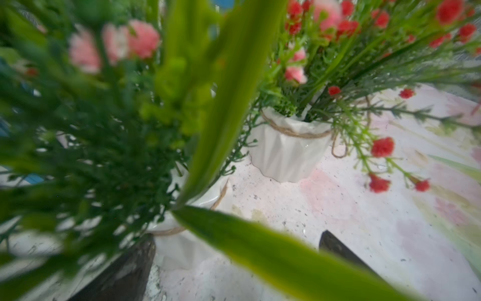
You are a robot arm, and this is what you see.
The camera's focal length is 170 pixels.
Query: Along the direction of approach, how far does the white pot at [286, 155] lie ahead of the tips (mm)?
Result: 85 mm
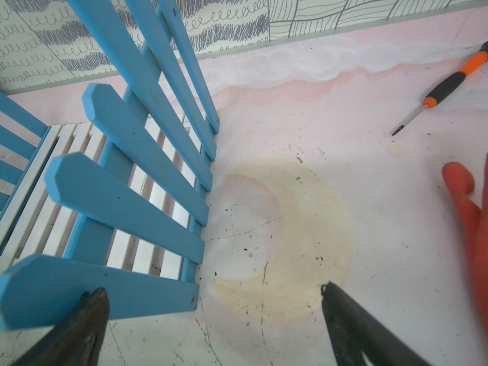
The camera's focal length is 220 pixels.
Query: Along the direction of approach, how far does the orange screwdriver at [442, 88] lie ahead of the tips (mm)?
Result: 172 mm
